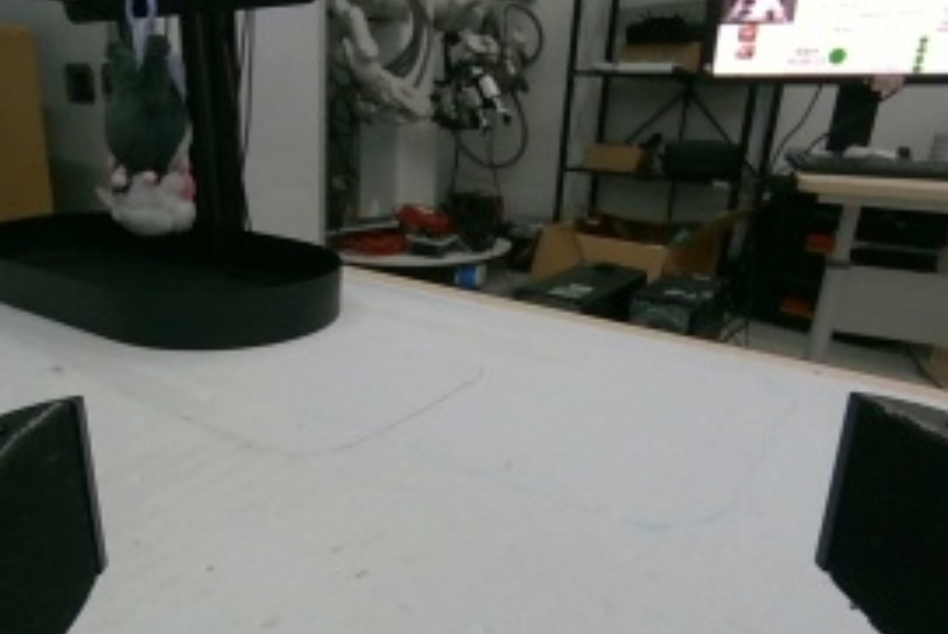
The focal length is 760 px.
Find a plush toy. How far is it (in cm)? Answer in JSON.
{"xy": [148, 194], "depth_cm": 49.8}
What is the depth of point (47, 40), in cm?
197.2
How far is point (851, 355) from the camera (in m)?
2.350
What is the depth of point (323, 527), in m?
0.247
